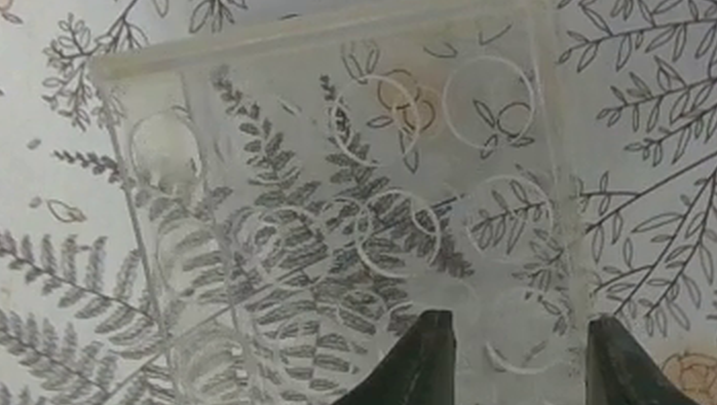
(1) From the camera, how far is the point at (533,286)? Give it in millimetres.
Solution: The distance from the camera to the point at (533,286) is 175 millimeters.
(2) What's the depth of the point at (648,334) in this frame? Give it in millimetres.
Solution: The range from the camera to the point at (648,334) is 167 millimeters.
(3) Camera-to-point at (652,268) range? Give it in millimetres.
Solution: The point at (652,268) has a depth from the camera of 165 millimeters.
